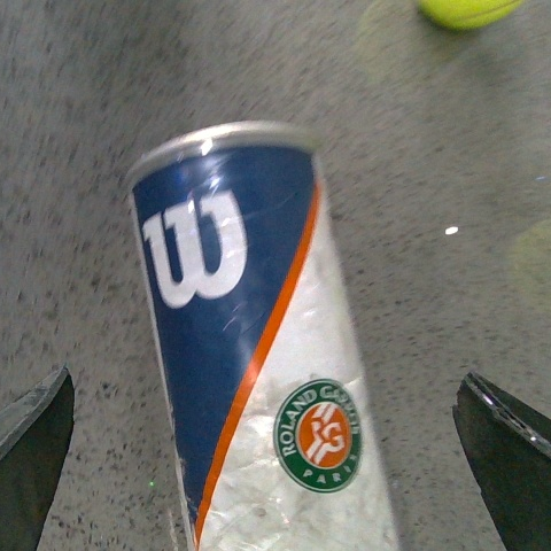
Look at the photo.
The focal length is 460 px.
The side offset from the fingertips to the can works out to 8 millimetres to the right.
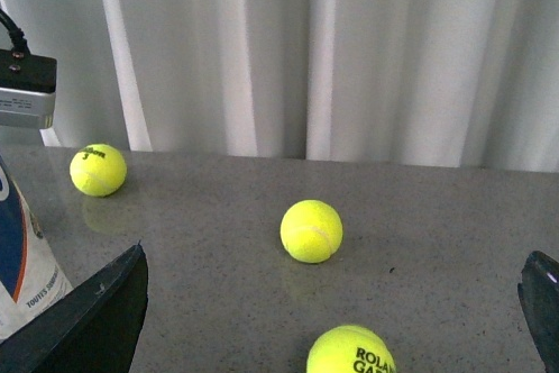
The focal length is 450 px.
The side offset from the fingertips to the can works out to 195 millimetres to the left.
